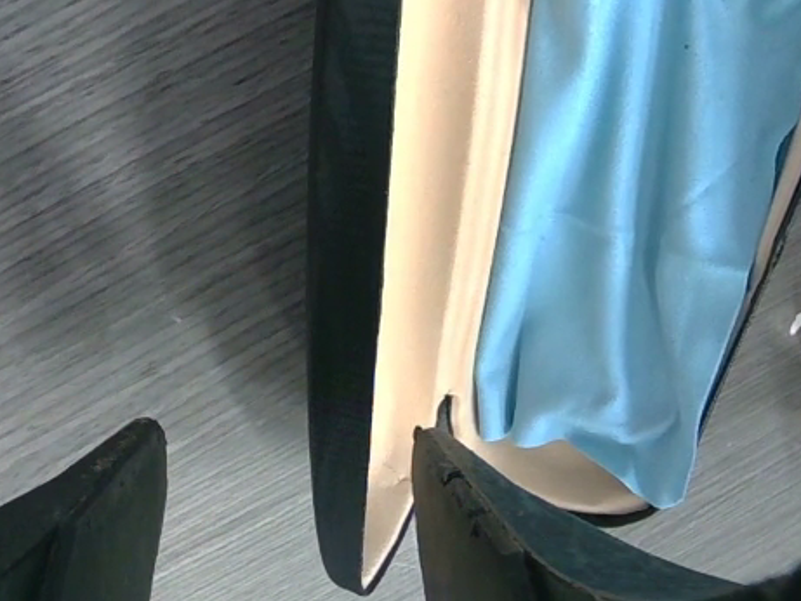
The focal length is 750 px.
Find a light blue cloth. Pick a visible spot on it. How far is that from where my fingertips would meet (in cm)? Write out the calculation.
Where the fingertips would meet: at (286, 435), depth ≈ 14.9 cm
Light blue cloth: at (685, 9), depth ≈ 13.5 cm
Forward = object depth - fingertip depth = 13.5 - 14.9 = -1.4 cm
Right of the fingertips ≈ 7.2 cm
Down from the fingertips ≈ -7.9 cm
Straight-line distance = √(forward² + right² + down²) = √((-1.4)² + 7.2² + (-7.9)²) = 10.8 cm
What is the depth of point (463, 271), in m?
0.166
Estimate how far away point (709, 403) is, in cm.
15.7
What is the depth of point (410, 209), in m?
0.150
